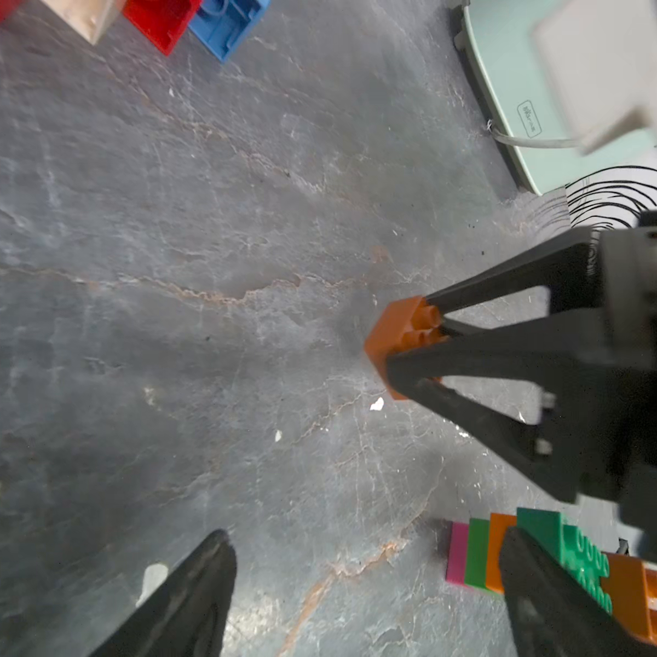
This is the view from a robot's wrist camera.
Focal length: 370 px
### For alignment with the green brick located at (480, 525), is a rightward move of the end effector required?
yes

### how far is the green brick located at (480, 525) in front of gripper along the direction its pointing
The approach depth from the fingertips to the green brick located at (480, 525) is about 0.072 meters.

